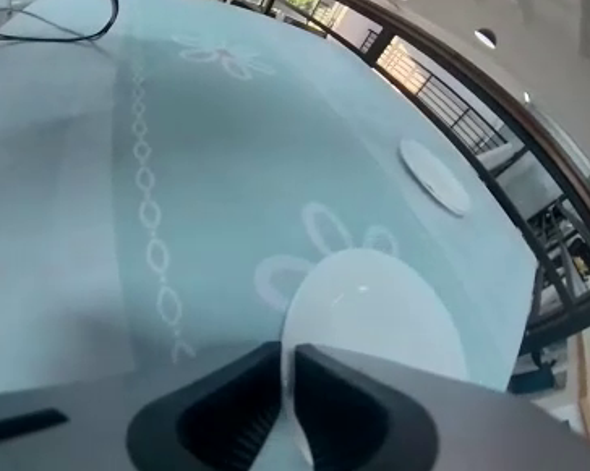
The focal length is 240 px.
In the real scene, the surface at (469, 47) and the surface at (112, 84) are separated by 6718 millimeters, point to point.
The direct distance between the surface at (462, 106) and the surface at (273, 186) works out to 6669 millimeters.
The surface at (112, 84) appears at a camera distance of 163 millimeters.
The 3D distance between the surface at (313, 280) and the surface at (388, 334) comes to 59 millimeters.
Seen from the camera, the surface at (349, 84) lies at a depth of 463 millimeters.
